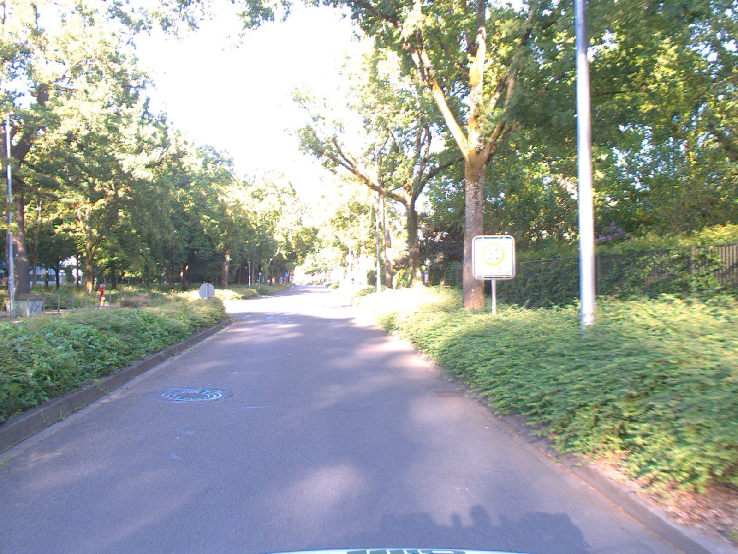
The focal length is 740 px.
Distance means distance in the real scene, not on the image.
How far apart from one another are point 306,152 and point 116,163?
15724mm

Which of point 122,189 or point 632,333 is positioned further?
point 122,189

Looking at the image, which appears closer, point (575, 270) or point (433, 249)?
point (575, 270)

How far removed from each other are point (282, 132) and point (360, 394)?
1859 centimetres

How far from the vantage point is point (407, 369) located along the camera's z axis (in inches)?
508

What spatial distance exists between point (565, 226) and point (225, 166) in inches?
1572

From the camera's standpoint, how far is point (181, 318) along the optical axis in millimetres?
18135

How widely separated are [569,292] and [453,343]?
1191 centimetres

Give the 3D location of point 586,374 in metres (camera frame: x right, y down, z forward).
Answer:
(1.86, 0.79, 6.40)

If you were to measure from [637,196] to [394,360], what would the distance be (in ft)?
52.5

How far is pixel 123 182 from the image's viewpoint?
4264 centimetres

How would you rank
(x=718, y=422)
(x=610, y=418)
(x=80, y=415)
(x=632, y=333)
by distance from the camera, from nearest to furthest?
(x=718, y=422) < (x=610, y=418) < (x=632, y=333) < (x=80, y=415)

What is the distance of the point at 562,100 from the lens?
14.0m

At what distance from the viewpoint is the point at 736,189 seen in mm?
20007

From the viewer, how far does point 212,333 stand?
2022cm

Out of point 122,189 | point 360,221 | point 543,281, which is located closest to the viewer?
point 543,281

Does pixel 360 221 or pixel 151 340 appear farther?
pixel 360 221

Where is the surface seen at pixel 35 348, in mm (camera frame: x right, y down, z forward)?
(-3819, 776, 8526)

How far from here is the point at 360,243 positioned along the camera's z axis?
57.3 metres

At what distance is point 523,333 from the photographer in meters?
8.96

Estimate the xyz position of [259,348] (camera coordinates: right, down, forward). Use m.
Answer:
(-2.49, 1.54, 16.92)

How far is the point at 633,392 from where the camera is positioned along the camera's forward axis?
18.2 ft

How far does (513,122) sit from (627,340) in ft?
30.0
